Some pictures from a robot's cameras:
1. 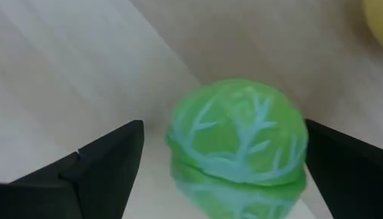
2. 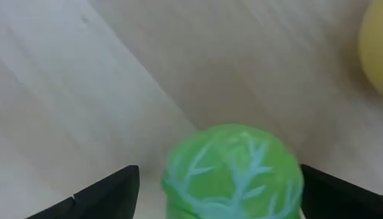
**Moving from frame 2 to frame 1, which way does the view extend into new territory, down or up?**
down

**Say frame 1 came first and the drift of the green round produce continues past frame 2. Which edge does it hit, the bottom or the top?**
the bottom

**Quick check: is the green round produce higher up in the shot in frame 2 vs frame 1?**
no

